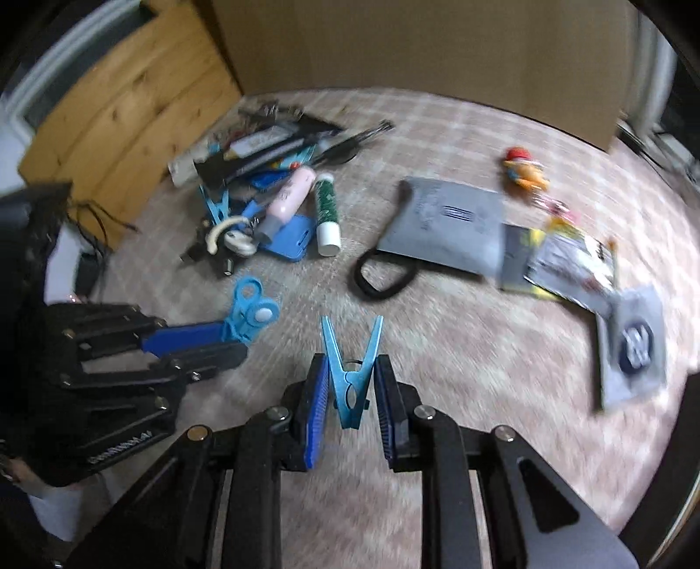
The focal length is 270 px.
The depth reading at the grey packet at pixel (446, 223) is 18 centimeters.
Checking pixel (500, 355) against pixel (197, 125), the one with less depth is pixel (500, 355).
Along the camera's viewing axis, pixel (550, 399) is 13 centimeters out.
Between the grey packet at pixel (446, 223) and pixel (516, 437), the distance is 15 centimeters.
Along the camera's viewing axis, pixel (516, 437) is 6 centimeters out.
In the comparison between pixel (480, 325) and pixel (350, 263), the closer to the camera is pixel (480, 325).
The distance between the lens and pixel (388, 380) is 10 centimeters.
